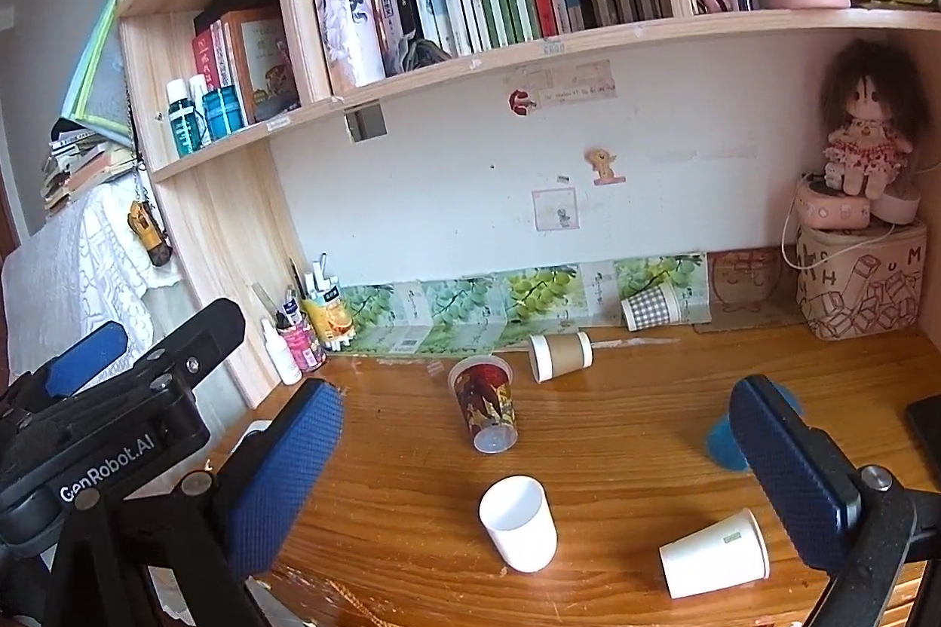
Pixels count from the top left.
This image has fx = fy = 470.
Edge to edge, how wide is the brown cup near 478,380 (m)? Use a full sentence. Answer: For the brown cup near 478,380, the width is 0.067 metres.
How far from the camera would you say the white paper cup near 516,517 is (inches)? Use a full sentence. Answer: Measured from the camera, the white paper cup near 516,517 is 14.8 inches away.
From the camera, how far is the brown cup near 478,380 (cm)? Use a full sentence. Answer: Along the camera's viewing axis, the brown cup near 478,380 is 57.8 centimetres out.
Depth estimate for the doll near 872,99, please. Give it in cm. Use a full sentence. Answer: The doll near 872,99 appears at a camera distance of 48.5 centimetres.
